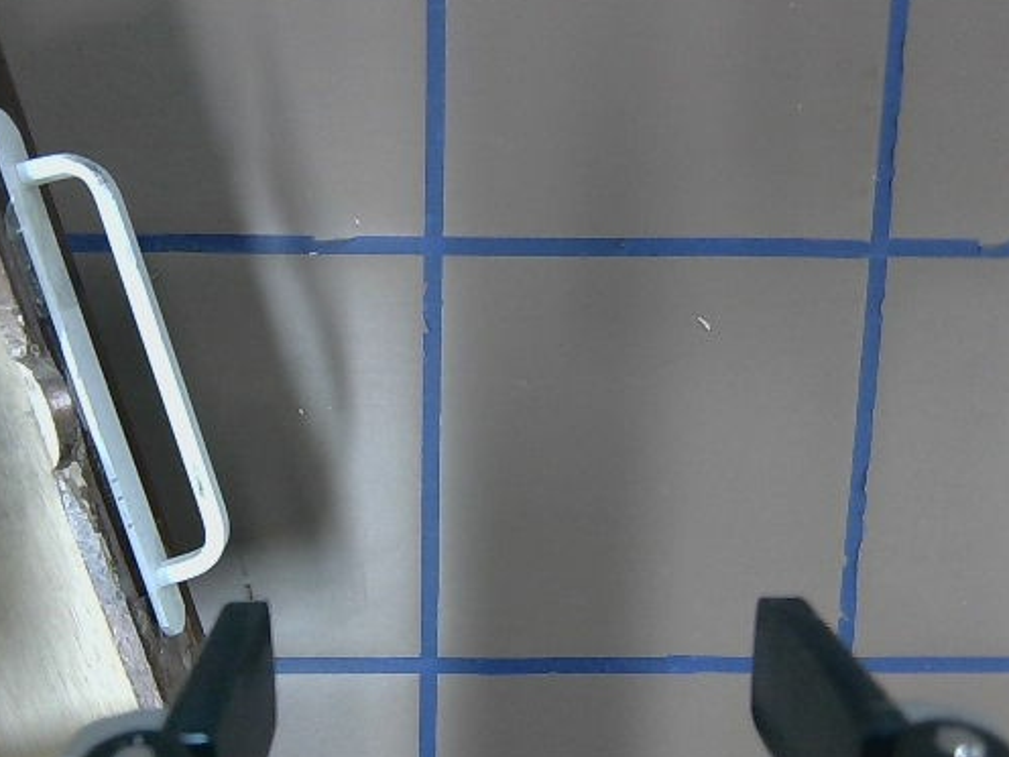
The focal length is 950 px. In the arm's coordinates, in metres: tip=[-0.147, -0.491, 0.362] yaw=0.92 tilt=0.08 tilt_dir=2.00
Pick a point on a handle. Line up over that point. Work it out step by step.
Handle: pixel (25, 173)
Where the gripper would land: (457, 387)
Gap right in the image ≈ -0.161 m
Gap up in the image ≈ 0.100 m
Image right, in the arm's axes = (cos(yaw), sin(yaw)) = (cos(0.92), sin(0.92)) = (0.606, 0.796)
Image up, in the arm's axes = (-sin(yaw), cos(yaw)) = (-0.796, 0.606)
Move = gap right × image right + gap up × image up = -0.161 × (0.606, 0.796) + 0.100 × (-0.796, 0.606) = (-0.177, -0.068) m
New position = tip + move = (-0.147, -0.491) + (-0.177, -0.068) = (-0.324, -0.559) m
Distance to move = √((-0.177)² + (-0.068)²) = 0.190 m
Lined up before moving (within 0.02 m)? 0.190 ≥ 0.02, so no
